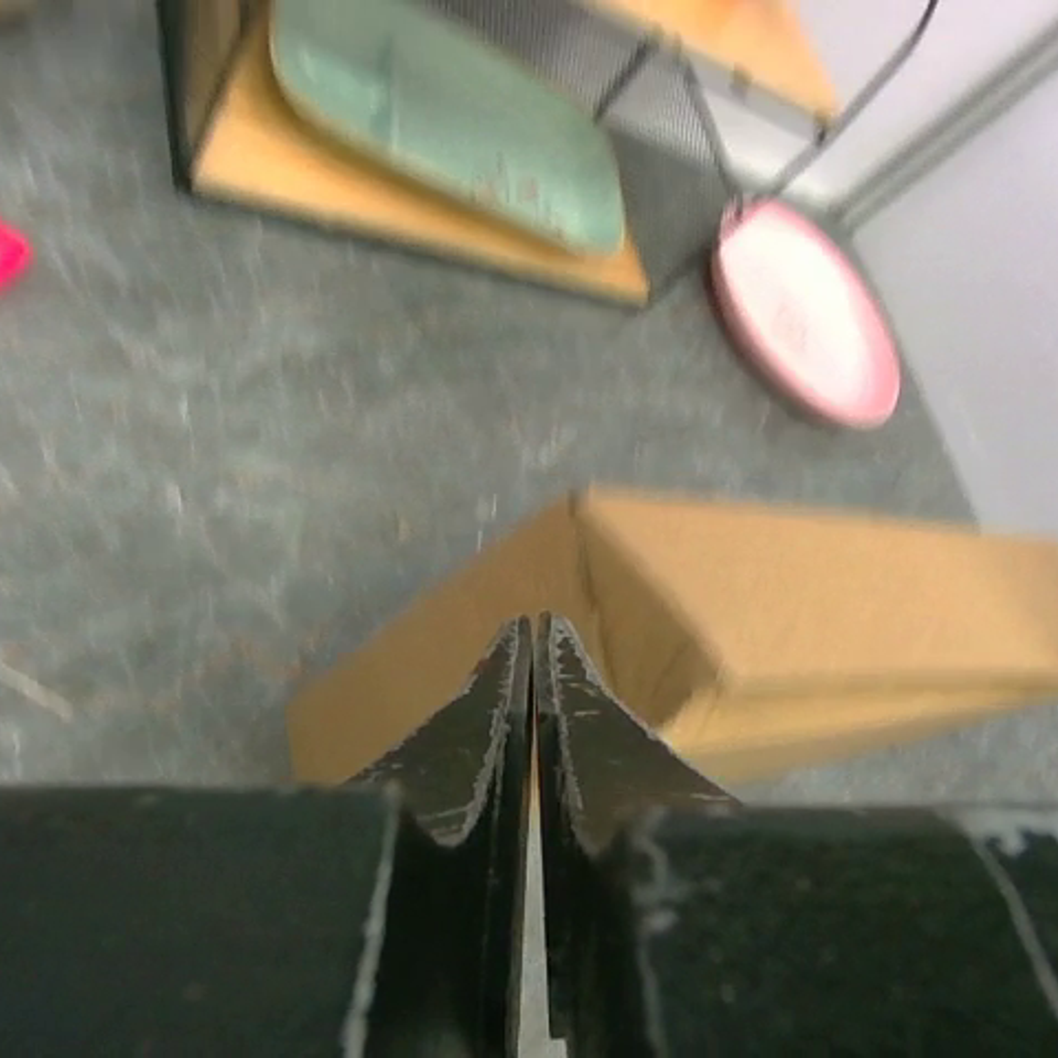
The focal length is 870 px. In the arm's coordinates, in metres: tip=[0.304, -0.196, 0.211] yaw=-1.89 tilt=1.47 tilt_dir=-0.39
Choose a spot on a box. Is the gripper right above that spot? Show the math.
Box: at (779, 638)
Where the gripper would land: (203, 853)
Error right in the picture ≈ 0.064 m
Error up in the picture ≈ 0.017 m
Picture right, in the arm's axes = (cos(yaw), sin(yaw)) = (cos(-1.89), sin(-1.89)) = (-0.314, -0.949)
Picture up, in the arm's axes = (-sin(yaw), cos(yaw)) = (0.949, -0.314)
Move = error right × picture right + error up × picture up = 0.064 × (-0.314, -0.949) + 0.017 × (0.949, -0.314) = (-0.004, -0.066) m
New position = tip + move = (0.304, -0.196) + (-0.004, -0.066) = (0.300, -0.262) m
Length of the move = √((-0.004)² + (-0.066)²) = 0.066 m
Lined up (within 0.02 m)? 0.066 ≥ 0.02, so no
